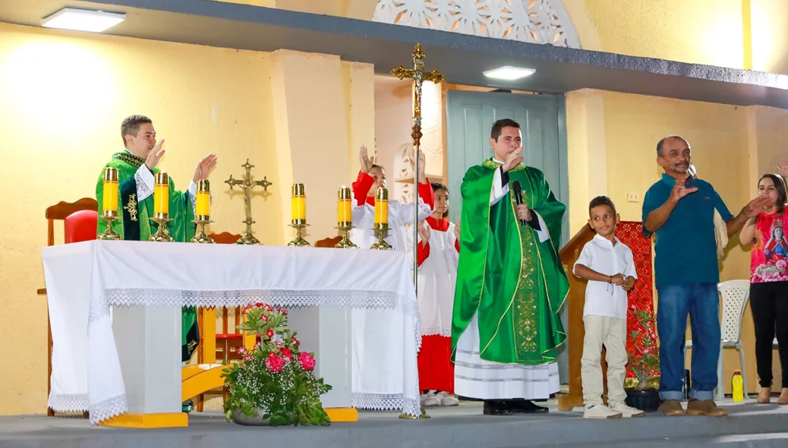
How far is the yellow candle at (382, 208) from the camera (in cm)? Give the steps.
Edge pixels: (382, 187), (381, 223)
Physical span ≈ 22.5 cm
Span in the image = √((382 - 381)² + (223 - 187)²) = 36 px
Focal length ≈ 1070 px
Distance = focal length × physical span / span in the image = 1070 × 22.5 / 36 = 668.8 cm
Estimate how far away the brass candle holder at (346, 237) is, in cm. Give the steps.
Edge pixels: (343, 223), (343, 248)
Physical span ≈ 15.1 cm
Span in the image = 248 - 223 = 25 px
Distance = focal length × physical span / span in the image = 1070 × 15.1 / 25 = 646.3 cm
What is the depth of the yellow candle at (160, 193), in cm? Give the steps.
Edge pixels: (161, 171), (161, 213)
Physical span ≈ 23.8 cm
Span in the image = 213 - 171 = 42 px
Distance = focal length × physical span / span in the image = 1070 × 23.8 / 42 = 606.3 cm
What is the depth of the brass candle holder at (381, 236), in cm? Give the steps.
Edge pixels: (381, 222), (381, 249)
Physical span ≈ 16.9 cm
Span in the image = 249 - 222 = 27 px
Distance = focal length × physical span / span in the image = 1070 × 16.9 / 27 = 669.7 cm
